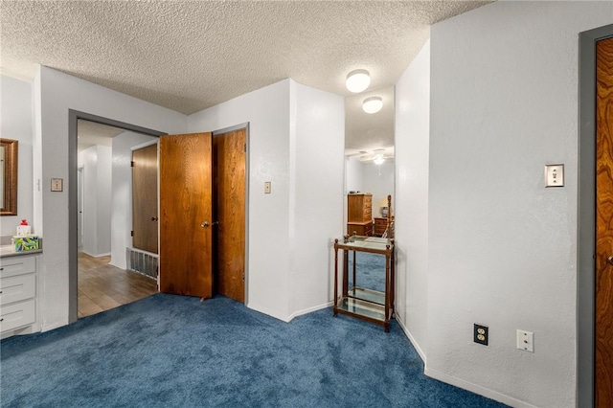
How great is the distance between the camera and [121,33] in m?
1.67

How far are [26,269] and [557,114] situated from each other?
12.7 feet

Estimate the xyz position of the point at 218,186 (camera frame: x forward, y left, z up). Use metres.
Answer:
(2.91, 1.06, 0.22)

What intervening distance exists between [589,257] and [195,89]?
10.6ft

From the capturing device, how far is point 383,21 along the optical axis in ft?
5.09

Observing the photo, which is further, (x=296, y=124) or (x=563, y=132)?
(x=296, y=124)

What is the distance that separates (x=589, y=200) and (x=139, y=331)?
3.19 metres

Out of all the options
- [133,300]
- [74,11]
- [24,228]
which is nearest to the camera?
[74,11]

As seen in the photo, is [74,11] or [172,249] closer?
[74,11]

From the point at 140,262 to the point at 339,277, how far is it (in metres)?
3.06

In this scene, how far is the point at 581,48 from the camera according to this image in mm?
1195

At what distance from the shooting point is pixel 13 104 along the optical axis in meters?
2.28

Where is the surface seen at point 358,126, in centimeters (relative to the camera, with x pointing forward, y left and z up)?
(411, -90, 132)

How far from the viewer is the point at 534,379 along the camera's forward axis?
1304mm

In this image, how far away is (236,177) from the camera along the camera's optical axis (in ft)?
8.95

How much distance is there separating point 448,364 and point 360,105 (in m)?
2.87

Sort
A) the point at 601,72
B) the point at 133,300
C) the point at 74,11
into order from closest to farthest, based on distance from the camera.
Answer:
1. the point at 601,72
2. the point at 74,11
3. the point at 133,300

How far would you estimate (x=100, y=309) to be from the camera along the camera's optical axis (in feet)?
8.17

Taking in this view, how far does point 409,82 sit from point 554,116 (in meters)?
1.03

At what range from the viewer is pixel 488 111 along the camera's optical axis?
1.41 metres

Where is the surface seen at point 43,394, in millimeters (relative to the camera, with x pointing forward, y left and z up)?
(1418, 1554, -1124)

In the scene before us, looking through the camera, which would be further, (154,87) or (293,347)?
(154,87)

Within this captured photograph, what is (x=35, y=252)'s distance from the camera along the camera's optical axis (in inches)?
80.2
